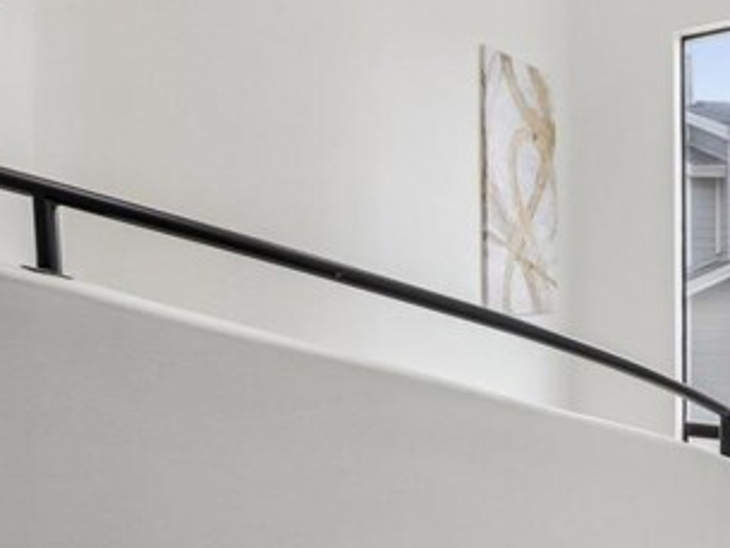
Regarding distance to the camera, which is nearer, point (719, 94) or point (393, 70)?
point (393, 70)

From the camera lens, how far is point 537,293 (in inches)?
165

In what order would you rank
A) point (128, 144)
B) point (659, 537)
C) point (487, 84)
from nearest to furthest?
point (659, 537), point (128, 144), point (487, 84)

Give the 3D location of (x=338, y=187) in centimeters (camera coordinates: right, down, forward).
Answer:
(-9, -35, 317)

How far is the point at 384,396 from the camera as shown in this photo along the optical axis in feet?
4.20

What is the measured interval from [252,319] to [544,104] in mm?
2446

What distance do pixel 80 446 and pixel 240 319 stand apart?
5.89 ft

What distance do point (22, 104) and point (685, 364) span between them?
3476mm

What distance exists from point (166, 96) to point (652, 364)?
297cm

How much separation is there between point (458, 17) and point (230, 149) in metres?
1.62

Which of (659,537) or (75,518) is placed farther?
(659,537)

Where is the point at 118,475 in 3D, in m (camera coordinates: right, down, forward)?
(-0.31, 0.27, 1.04)

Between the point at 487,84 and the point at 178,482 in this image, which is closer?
the point at 178,482

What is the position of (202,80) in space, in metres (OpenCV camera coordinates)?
(-0.54, -0.67, 2.78)

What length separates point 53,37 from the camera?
2661 millimetres

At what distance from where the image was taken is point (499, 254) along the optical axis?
3922 mm

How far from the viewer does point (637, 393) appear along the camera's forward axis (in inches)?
167

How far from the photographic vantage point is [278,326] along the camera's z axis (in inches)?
113

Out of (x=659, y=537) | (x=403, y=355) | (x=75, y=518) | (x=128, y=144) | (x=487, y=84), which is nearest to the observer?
(x=75, y=518)

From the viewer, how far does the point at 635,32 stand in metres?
4.35

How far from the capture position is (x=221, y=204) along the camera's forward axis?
280 centimetres

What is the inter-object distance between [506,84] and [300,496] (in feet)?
10.9

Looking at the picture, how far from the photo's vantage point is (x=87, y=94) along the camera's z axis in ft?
8.60
